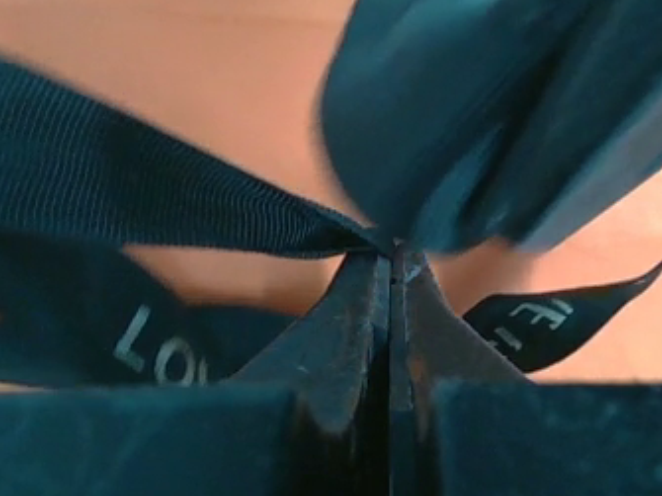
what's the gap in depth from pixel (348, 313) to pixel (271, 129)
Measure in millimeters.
103

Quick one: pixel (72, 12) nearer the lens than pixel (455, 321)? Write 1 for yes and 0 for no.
0

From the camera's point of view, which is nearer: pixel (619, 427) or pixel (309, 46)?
pixel (619, 427)

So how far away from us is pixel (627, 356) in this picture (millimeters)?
217

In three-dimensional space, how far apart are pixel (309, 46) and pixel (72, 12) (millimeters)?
62

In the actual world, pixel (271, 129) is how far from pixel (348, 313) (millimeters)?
112

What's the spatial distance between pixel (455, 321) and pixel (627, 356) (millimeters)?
135

